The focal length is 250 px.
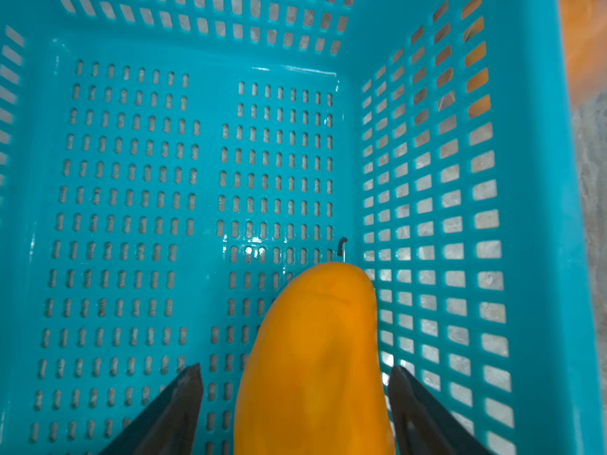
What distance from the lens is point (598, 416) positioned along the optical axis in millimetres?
75

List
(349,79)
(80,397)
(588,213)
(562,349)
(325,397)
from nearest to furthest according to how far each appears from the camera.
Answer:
(562,349), (325,397), (80,397), (349,79), (588,213)

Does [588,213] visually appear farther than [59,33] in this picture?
Yes

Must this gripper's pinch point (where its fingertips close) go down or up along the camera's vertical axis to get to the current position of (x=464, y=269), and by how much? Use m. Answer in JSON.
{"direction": "up", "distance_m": 0.036}

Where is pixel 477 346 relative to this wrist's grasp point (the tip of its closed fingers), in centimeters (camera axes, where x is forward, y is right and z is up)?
(0.5, 6.9, 0.9)

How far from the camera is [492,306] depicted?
9.4cm

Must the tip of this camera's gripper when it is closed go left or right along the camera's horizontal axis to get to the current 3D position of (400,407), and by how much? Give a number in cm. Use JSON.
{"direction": "right", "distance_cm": 3.5}

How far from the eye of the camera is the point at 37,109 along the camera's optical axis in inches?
5.74

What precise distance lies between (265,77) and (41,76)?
0.437ft

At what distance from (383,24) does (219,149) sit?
0.397ft

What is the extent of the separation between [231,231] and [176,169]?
0.051m

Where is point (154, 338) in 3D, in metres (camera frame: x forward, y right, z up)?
(0.147, -0.089, -0.061)

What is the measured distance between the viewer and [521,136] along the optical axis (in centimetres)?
8.8

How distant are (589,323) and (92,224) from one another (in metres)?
0.225

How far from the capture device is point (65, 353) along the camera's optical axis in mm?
138

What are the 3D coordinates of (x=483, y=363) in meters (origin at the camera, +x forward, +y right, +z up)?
(0.097, 0.067, -0.048)

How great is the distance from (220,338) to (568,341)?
154 millimetres

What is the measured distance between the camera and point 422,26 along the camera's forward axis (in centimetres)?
13.2

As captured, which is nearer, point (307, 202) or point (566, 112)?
point (566, 112)

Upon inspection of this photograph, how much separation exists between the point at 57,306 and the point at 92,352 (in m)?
0.031

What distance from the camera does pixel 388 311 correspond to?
14.4 centimetres

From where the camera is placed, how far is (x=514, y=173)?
0.089m

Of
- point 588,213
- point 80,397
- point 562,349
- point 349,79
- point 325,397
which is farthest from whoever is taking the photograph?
point 588,213

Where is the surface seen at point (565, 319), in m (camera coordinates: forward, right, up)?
(0.077, 0.077, -0.026)

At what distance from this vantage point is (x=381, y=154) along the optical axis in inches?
6.16

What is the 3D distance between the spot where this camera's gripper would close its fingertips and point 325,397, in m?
0.023

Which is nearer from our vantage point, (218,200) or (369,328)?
(369,328)
